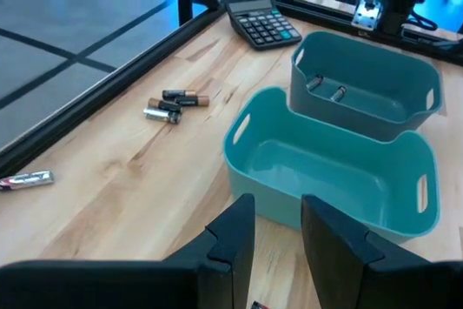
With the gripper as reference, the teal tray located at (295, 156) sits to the right.
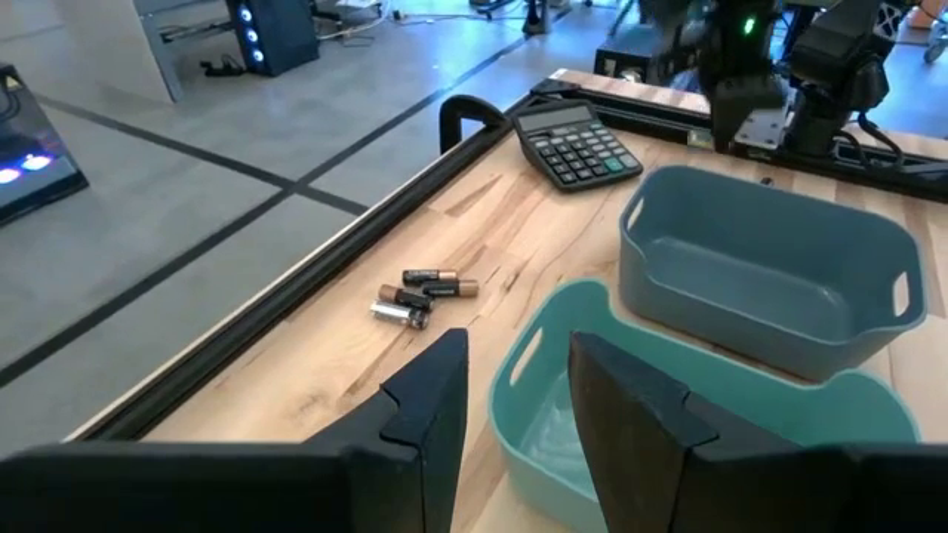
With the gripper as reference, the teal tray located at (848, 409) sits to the right.
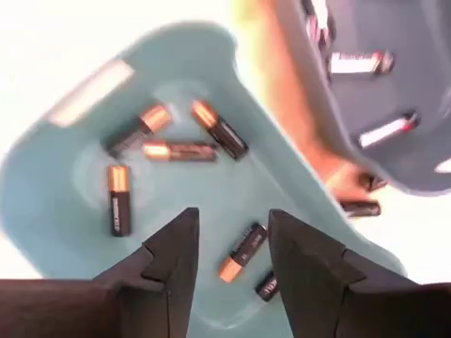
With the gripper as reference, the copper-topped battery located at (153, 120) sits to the left.
